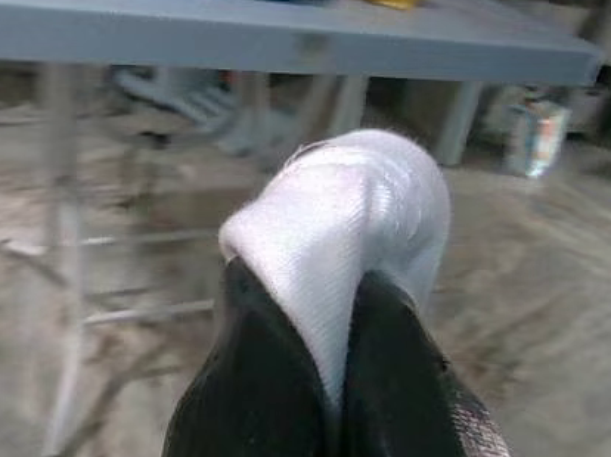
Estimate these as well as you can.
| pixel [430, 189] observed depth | 4in |
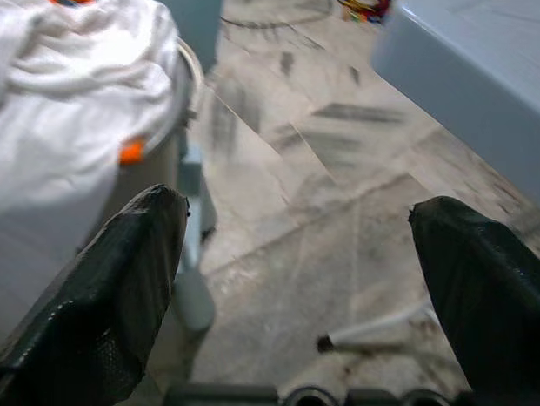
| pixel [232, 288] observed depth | 34in |
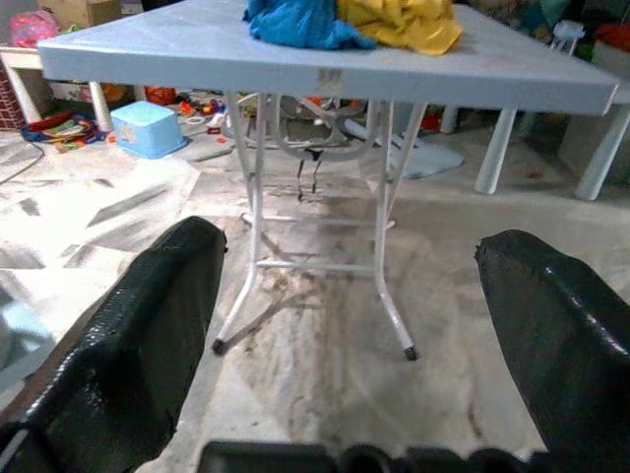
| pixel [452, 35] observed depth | 23in |
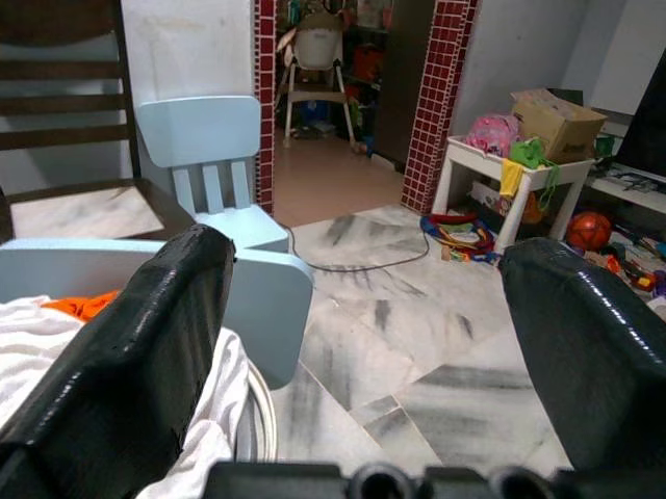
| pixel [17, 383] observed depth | 12in |
